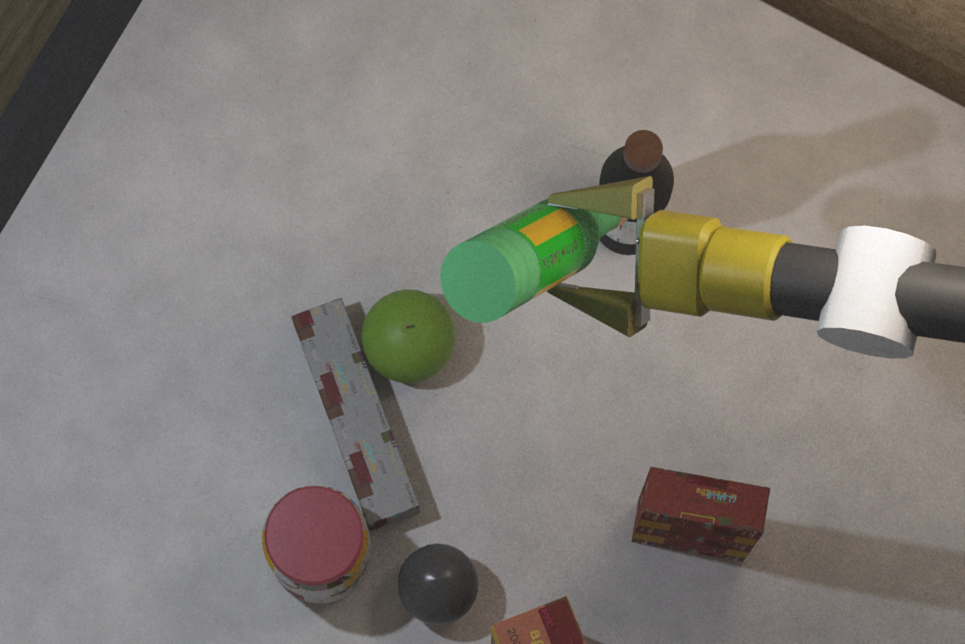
Is the box at (356,414) set back farther from the camera than the bottle at (521,259)? True or false?
True
I need the actual distance from the surface at (129,303) to the surface at (465,430), not the on-screen one. (in m) Just the number.
0.31
Report the depth value at the ball at (438,584). (in m) Just the number.
2.29
